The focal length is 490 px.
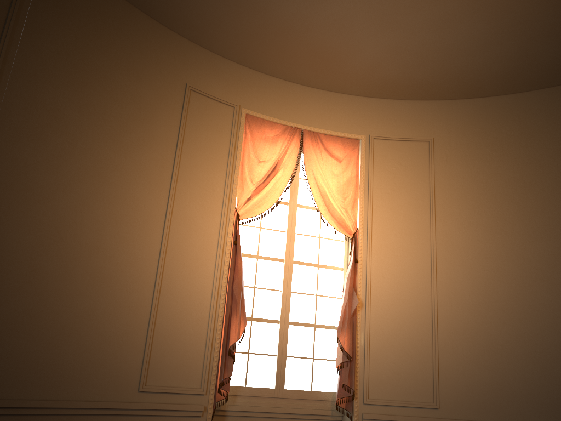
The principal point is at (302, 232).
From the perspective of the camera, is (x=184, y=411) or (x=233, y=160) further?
(x=233, y=160)

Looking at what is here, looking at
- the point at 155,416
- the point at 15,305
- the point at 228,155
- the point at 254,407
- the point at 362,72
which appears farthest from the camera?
the point at 362,72

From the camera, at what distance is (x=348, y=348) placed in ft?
15.0

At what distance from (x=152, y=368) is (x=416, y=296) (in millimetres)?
2561

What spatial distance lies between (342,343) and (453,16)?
3.11 m

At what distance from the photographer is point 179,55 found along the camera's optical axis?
4.68 metres

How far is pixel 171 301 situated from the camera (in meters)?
4.14

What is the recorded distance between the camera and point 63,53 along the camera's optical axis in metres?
3.77

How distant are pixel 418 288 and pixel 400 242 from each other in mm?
506

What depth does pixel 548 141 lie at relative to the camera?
16.4 feet

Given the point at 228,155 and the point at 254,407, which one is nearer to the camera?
the point at 254,407

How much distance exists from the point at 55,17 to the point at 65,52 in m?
0.26

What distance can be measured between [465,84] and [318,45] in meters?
1.67

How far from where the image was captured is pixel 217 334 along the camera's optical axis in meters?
4.29

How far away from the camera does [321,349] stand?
4.84 meters

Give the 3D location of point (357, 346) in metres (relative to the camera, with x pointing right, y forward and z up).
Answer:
(0.52, 4.67, -1.09)

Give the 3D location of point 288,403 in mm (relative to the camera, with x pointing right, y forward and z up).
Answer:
(-132, 4590, -1613)

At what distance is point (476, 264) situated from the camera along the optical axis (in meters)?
4.85

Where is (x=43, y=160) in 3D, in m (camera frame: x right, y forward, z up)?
(-1.89, 3.53, 0.52)

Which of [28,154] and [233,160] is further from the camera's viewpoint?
[233,160]

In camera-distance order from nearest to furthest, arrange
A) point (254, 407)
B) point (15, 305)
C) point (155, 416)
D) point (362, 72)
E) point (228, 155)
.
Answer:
point (15, 305) < point (155, 416) < point (254, 407) < point (228, 155) < point (362, 72)

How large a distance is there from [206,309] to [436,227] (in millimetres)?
2468

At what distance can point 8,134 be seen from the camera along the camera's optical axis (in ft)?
10.9
